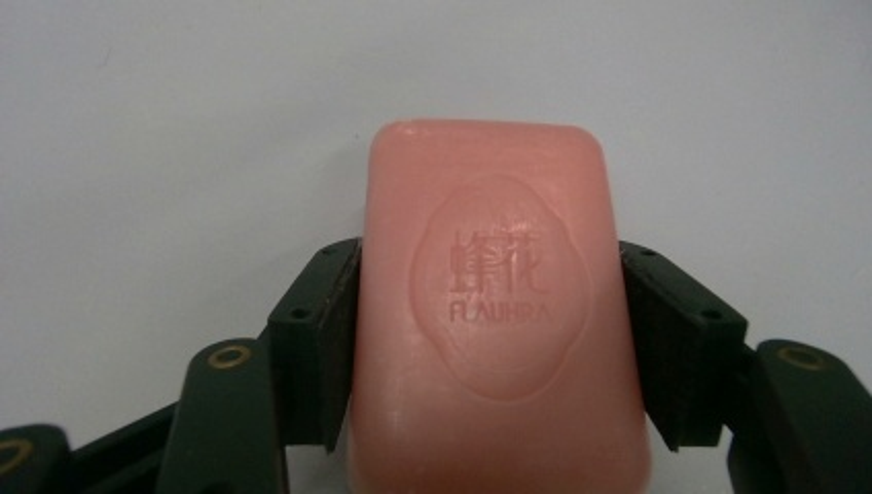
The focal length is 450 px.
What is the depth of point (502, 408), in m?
0.073
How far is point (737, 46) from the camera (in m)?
0.147
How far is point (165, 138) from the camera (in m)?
0.124
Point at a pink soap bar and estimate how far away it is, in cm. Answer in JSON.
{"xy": [498, 400], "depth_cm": 7.3}
